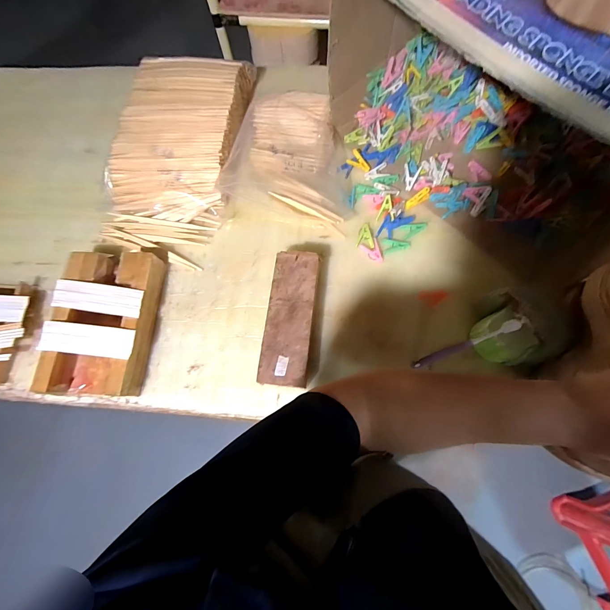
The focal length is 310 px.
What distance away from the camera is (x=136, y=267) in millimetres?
597

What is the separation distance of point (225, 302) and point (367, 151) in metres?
0.465

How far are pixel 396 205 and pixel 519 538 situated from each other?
1.369 metres

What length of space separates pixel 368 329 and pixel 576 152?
566mm

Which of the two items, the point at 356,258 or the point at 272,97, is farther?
the point at 272,97

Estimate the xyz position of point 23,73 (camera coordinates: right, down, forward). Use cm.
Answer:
(-69.1, -56.6, 78.0)

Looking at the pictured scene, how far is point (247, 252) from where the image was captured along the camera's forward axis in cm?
65.8

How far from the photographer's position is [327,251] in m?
0.654

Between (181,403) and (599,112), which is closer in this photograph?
(599,112)

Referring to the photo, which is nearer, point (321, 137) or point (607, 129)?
point (607, 129)

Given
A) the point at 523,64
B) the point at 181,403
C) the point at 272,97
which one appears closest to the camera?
the point at 523,64

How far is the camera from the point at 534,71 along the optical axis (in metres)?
0.387

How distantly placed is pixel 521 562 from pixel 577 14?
63.05 inches

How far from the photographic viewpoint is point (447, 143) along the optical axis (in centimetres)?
70.0

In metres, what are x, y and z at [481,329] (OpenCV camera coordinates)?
(0.295, 0.042, 0.519)

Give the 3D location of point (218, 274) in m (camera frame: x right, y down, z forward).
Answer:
(-0.178, -0.063, 0.649)

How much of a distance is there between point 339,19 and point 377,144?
0.789 ft

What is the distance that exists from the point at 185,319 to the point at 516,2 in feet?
2.278

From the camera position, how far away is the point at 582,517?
1060 mm

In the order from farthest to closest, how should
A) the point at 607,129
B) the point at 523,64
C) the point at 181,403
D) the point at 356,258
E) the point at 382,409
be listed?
the point at 356,258
the point at 181,403
the point at 523,64
the point at 607,129
the point at 382,409

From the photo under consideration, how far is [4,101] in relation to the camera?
75.5cm

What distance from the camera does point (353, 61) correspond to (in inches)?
24.54

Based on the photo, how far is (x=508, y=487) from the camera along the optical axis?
3.967ft
